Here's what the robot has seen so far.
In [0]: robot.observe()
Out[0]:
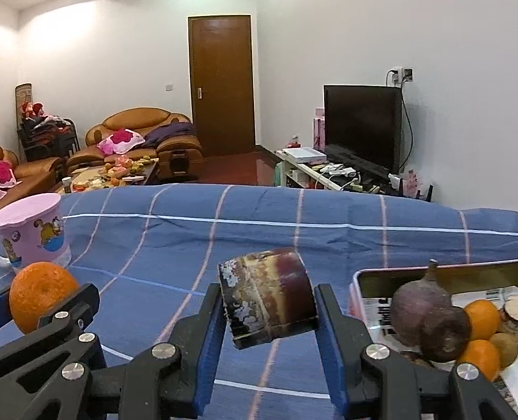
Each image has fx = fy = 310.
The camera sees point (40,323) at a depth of 0.11 m.
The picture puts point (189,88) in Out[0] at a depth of 3.98 m.
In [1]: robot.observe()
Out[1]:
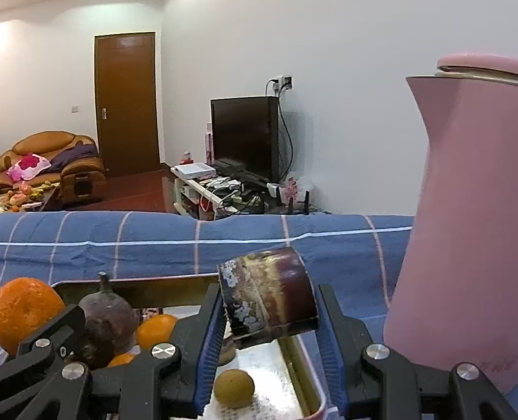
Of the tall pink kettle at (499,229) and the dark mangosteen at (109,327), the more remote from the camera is the dark mangosteen.
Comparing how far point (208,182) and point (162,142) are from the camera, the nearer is point (208,182).
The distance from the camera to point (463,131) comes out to 0.13 m.
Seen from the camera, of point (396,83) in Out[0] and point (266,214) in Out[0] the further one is point (396,83) in Out[0].
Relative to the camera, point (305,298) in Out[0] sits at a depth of 0.10 m.
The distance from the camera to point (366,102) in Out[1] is 1.14 m.
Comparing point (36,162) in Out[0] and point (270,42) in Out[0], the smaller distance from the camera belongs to point (36,162) in Out[0].
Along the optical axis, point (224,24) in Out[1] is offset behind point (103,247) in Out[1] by 1.78 m.
